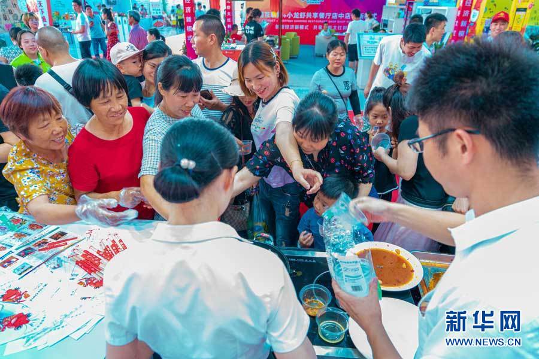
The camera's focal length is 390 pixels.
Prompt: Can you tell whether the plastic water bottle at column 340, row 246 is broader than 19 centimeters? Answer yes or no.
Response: no

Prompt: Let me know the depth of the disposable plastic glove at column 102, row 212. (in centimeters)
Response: ~123.7 centimeters

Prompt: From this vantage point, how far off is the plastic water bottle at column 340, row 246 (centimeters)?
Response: ~122.0 centimeters

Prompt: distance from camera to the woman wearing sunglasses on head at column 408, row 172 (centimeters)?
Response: ~156.0 centimeters

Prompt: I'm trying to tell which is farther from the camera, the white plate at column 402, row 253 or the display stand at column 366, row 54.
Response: the display stand

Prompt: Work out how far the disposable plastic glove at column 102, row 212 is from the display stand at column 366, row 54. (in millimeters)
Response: ~3468 millimeters

